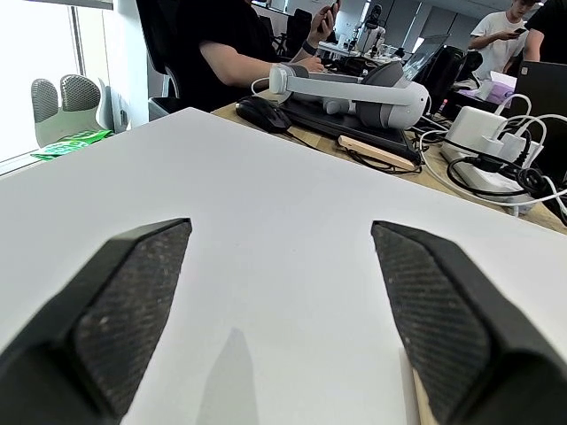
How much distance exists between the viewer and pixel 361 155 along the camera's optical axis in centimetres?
45.6

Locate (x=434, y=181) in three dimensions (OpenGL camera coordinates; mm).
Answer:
(253, 63, -445)

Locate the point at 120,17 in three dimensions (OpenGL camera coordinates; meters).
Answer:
(-0.715, 0.895, -1.176)

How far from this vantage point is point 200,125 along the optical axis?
1.274 ft

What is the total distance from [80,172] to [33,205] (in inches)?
2.14

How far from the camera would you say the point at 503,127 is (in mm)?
471

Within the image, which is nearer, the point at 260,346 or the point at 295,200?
the point at 260,346

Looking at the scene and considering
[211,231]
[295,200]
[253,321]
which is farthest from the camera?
[295,200]

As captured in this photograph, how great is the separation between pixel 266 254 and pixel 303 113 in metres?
0.371

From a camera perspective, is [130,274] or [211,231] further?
[211,231]

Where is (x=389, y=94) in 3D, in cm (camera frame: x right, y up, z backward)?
(18.1, 21.1, -45.2)

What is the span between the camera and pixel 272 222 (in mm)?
243

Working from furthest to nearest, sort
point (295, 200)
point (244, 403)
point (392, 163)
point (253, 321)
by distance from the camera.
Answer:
point (392, 163) > point (295, 200) > point (253, 321) > point (244, 403)

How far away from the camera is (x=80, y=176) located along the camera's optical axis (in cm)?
23.3

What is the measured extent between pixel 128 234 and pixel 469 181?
52.7 cm

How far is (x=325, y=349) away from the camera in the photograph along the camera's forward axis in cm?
15.7

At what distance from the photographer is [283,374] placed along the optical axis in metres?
0.141

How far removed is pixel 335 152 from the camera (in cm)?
44.7

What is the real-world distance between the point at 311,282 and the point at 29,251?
18.1 cm

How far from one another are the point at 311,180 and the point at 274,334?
212mm

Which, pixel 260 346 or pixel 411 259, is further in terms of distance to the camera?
pixel 260 346

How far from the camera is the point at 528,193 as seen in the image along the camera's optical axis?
40.3 centimetres

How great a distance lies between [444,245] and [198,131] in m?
0.362
